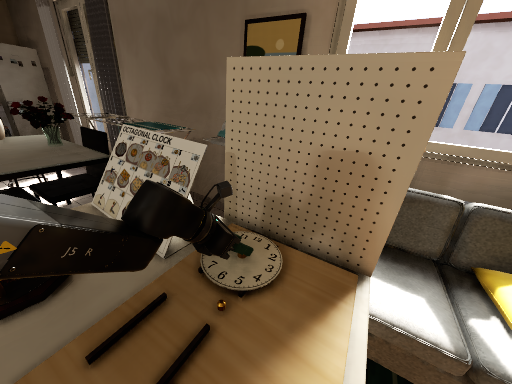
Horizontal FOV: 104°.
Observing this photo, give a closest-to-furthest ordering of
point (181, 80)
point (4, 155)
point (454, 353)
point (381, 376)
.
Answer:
point (454, 353) → point (381, 376) → point (4, 155) → point (181, 80)

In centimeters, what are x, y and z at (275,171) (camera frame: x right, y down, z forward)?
(5.2, -5.5, 53.6)

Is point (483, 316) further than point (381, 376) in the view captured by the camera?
No

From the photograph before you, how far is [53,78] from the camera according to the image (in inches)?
136.53

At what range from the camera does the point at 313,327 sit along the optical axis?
362 mm

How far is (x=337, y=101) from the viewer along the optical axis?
413 mm

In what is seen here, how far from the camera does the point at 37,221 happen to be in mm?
162

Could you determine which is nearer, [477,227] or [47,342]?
[47,342]

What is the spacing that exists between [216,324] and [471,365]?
98.5cm

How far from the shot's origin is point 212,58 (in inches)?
72.90

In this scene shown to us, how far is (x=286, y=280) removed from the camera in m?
0.45

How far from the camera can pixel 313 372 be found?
0.30m

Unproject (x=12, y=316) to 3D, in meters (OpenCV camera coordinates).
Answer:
(-0.423, 0.216, 0.348)

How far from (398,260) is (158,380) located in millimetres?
1277

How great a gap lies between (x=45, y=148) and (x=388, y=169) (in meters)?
2.17

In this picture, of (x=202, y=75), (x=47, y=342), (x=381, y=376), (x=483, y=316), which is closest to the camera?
(x=47, y=342)

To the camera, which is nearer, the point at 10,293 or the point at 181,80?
the point at 10,293

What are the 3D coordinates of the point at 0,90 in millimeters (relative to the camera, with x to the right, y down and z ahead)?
(-4150, -1649, 3254)

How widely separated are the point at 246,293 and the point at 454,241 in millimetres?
1301

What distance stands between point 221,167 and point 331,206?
6.052 feet

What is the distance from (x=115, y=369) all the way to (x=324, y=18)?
1.89m

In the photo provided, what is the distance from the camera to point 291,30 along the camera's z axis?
4.752ft

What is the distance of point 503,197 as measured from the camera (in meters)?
1.20
